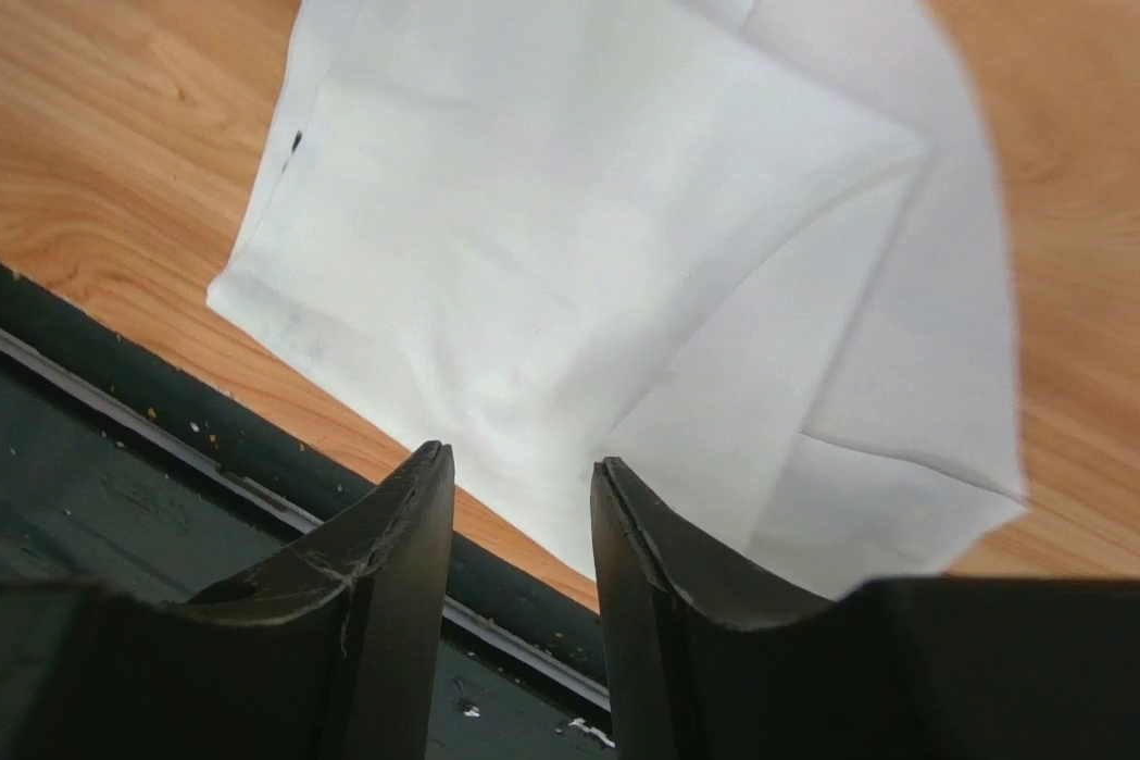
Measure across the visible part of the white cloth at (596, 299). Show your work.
True size ≈ 22.4 cm
Edges: (208, 299), (1014, 299)
Size in pixels = 1014 - 208 = 806 px
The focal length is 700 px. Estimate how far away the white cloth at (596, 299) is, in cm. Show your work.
Distance from the camera = focal length × true size / size in pixels = 700 × 22.4 / 806 = 19.5 cm
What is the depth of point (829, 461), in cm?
19.0
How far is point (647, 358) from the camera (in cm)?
19.3
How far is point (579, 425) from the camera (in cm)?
20.4
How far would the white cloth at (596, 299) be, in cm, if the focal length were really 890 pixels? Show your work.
Distance from the camera = focal length × true size / size in pixels = 890 × 22.4 / 806 = 24.7 cm
